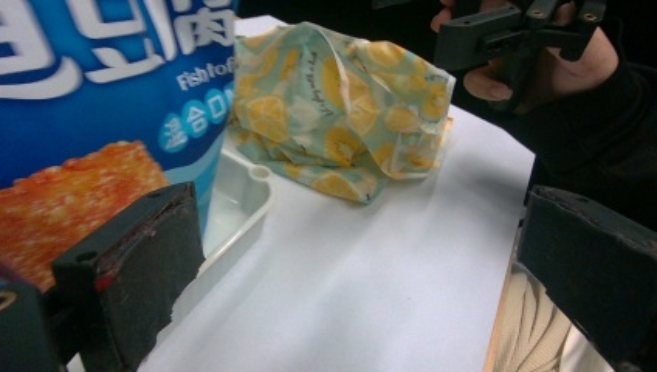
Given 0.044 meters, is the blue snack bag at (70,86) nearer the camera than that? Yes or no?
No

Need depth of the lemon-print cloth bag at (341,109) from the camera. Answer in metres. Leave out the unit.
0.25

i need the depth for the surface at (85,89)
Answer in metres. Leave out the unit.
0.11

